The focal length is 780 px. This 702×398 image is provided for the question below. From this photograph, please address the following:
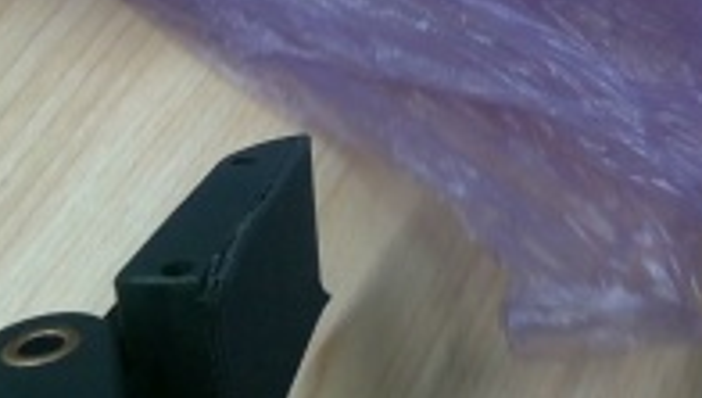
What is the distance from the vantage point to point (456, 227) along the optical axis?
0.119m

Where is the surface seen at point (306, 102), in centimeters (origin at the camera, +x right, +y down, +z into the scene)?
(-0.6, -1.5, 12.3)

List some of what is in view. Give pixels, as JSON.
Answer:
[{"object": "bag", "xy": [657, 23]}]

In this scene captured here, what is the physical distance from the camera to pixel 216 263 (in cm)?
7.1

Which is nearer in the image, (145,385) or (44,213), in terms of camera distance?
(145,385)

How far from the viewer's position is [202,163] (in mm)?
130

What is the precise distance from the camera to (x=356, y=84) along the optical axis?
12.2 centimetres

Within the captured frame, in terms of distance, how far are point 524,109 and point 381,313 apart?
0.124 ft

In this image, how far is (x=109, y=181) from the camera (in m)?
0.131

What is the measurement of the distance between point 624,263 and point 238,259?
2.15 inches

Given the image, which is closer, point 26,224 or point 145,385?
point 145,385

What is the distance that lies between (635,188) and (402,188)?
36mm

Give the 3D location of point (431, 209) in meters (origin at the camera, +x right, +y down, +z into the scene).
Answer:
(0.013, 0.002, 0.121)

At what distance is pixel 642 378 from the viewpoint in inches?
4.15

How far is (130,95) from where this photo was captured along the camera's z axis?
0.137 metres

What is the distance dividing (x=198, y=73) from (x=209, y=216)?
0.212 ft

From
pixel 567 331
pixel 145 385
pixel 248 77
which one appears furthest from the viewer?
pixel 248 77

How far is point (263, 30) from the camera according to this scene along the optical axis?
5.14 inches
